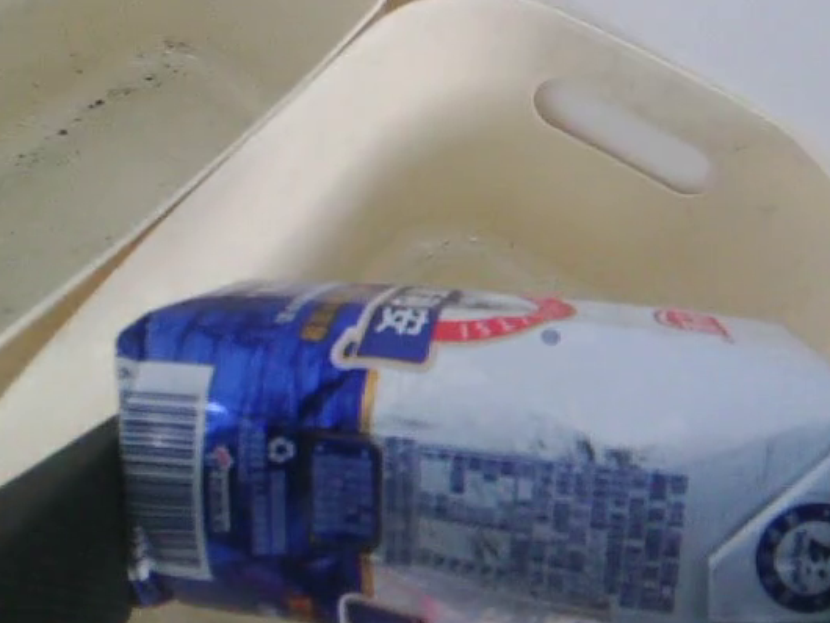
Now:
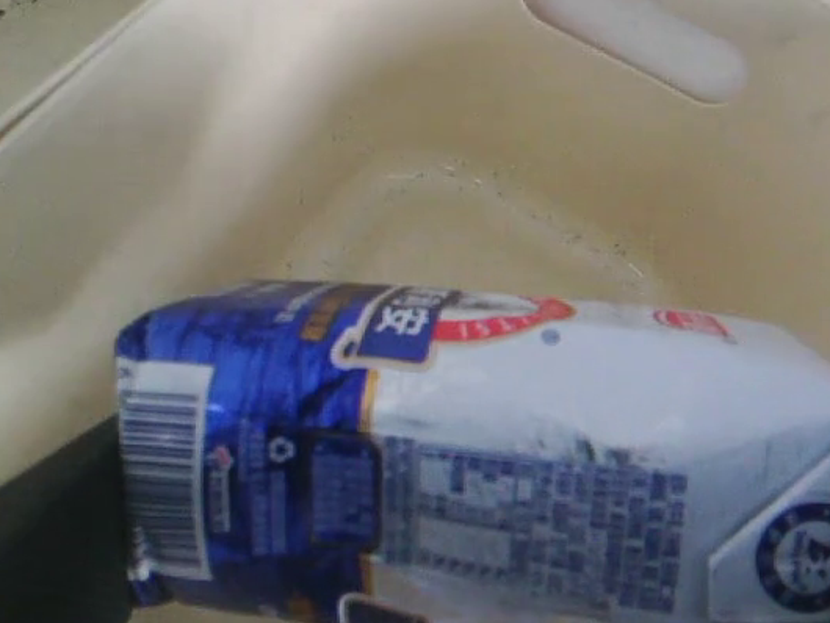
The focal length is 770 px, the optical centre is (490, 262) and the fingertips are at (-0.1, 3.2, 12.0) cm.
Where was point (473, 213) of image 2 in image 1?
[492, 277]
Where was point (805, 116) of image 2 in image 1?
[758, 208]
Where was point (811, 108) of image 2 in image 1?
[763, 202]
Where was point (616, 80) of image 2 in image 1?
[610, 173]
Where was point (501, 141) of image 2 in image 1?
[517, 217]
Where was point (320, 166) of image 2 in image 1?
[363, 238]
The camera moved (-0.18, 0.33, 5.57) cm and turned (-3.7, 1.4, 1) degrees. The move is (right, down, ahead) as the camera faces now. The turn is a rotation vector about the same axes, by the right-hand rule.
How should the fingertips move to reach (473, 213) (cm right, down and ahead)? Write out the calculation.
Match in image 1: (492, 277)
Lens distortion: small
Corrected for the turn = (492, 277) rotated by (3.7, -1.4, -1) degrees = (473, 227)
Disparity in y = 227 - 213 = 14 px
Pixels from centre = 227 - 262 = -35 px
Depth = (focal length * move down - pixels from centre * move ahead) / disparity = (770 * 0.33 - (-35) * 5.57) / 14 = (254.1 - (-194.95)) / 14 = 449.05 / 14 = 32.1 cm
Right of the camera = (x - centre x) * depth / focal length = (473 - 490) * 32.1 / 770 = -0.7 cm
Down from the camera = (y - centre y) * depth / focal length = (213 - 262) * 32.1 / 770 = -2.0 cm
Offset = (right, down, depth) - fingertips = (-0.7, -2.0, 32.1) - (-0.1, 3.2, 12.0) = (-0.6, -5.2, 20.1) cm
Between the fingers? no
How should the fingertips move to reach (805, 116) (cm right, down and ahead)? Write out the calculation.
Match in image 1: (758, 208)
Lens distortion: small
Corrected for the turn = (758, 208) rotated by (3.7, -1.4, -1) degrees = (737, 154)
Disparity in x = 737 - 805 = -68 px
Pixels from centre = 737 - 490 = 247 px
Depth = (focal length * move right - pixels from centre * move ahead) / disparity = (770 * (-0.18) - 247 * 5.57) / (-68) = (-138.6 - 1375.79) / (-68) = -1514.39 / (-68) = 22.3 cm
Right of the camera = (x - centre x) * depth / focal length = (805 - 490) * 22.3 / 770 = 9.1 cm
Down from the camera = (y - centre y) * depth / focal length = (116 - 262) * 22.3 / 770 = -4.2 cm
Offset = (right, down, depth) - fingertips = (9.1, -4.2, 22.3) - (-0.1, 3.2, 12.0) = (9.2, -7.4, 10.3) cm
Between the fingers? no
